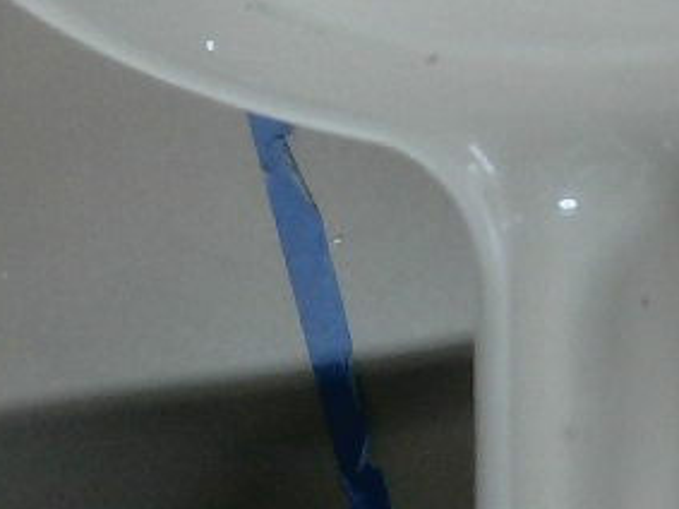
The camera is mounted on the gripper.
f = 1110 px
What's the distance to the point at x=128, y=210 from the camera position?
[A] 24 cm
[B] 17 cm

[A] 24 cm

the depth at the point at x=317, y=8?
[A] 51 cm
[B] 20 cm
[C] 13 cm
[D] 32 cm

[B] 20 cm

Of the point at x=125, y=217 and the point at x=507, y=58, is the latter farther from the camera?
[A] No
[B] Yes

[A] No

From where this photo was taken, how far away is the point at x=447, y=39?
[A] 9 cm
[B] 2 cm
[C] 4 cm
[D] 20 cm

[D] 20 cm

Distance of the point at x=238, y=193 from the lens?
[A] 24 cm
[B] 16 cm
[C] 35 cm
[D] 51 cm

[A] 24 cm

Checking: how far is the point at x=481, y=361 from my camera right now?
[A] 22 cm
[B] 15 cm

[A] 22 cm

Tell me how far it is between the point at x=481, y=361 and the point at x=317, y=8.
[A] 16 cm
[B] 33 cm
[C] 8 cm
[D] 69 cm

[C] 8 cm

